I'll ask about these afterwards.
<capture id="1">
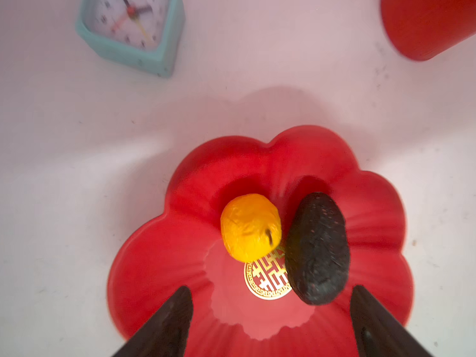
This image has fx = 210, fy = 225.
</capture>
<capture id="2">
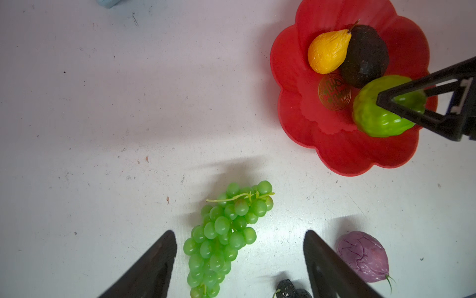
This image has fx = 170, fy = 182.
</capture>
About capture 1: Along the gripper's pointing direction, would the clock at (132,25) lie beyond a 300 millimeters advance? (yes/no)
No
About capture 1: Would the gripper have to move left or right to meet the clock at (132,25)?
left
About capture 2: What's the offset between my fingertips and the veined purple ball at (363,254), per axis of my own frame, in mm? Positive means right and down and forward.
[+171, +136, +78]
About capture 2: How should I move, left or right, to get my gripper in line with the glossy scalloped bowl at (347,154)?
right
